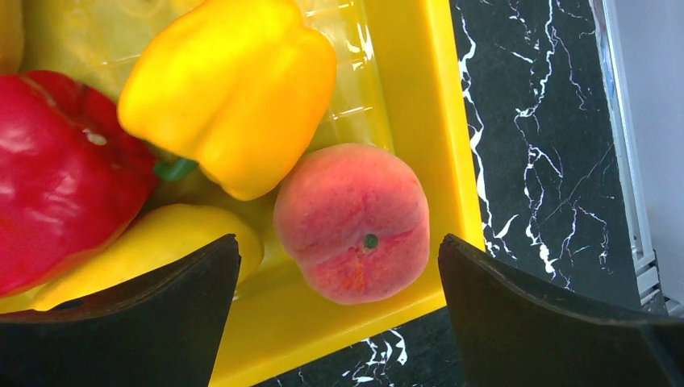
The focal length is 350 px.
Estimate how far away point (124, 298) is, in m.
0.080
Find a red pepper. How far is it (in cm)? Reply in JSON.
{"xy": [56, 173], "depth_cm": 11.9}
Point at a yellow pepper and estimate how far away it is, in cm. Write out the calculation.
Location: (234, 85)
Endpoints: (159, 34), (315, 131)
Apparent span = √((315 - 159)² + (131 - 34)²) = 184 px
Real span ≈ 6.5 cm
Depth = focal length · real span / apparent span = 350 · 6.5 / 184 = 12.4 cm
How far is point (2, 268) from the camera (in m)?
0.129
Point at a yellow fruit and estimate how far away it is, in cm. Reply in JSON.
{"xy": [153, 250], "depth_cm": 14.9}
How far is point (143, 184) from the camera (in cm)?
14.7
